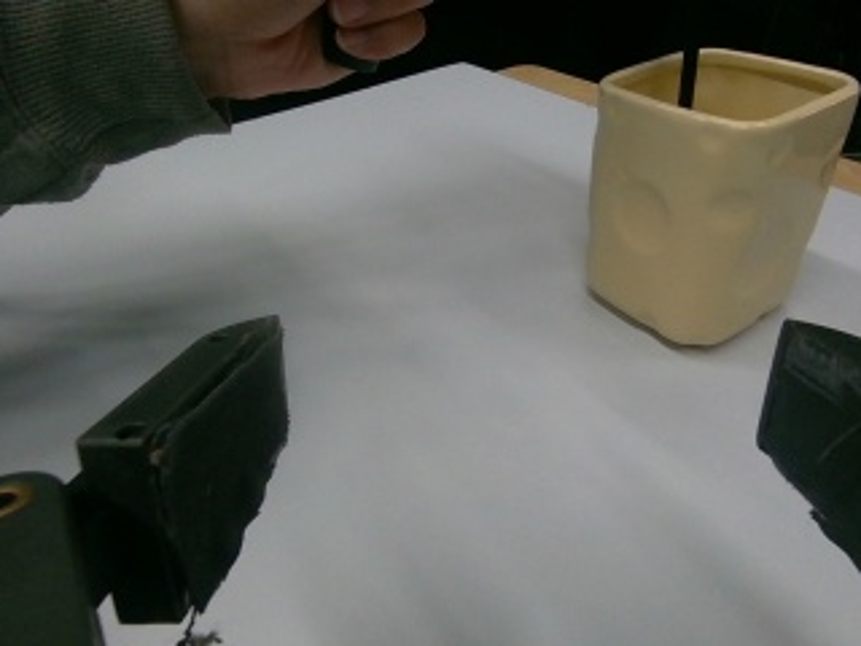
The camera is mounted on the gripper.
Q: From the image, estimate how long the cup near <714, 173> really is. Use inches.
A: 5.4 inches
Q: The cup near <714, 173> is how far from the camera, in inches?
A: 8.4 inches
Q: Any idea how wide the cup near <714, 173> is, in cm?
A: 9.6 centimetres
